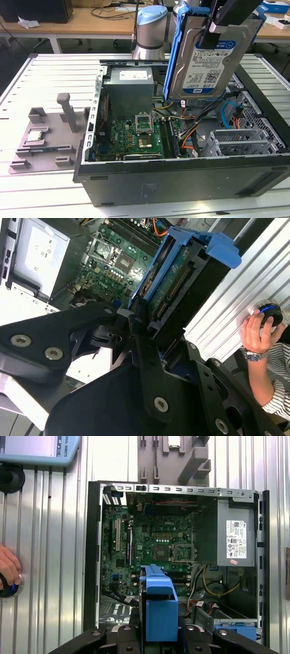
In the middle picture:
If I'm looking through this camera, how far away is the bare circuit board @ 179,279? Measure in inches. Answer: 4 inches
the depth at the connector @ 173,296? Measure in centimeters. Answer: 11 centimeters
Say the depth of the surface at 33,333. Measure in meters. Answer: 0.07 meters
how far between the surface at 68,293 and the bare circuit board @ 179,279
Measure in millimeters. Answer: 376 millimeters
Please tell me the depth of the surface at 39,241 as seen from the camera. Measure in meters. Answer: 0.31 meters
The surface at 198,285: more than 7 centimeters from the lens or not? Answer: yes
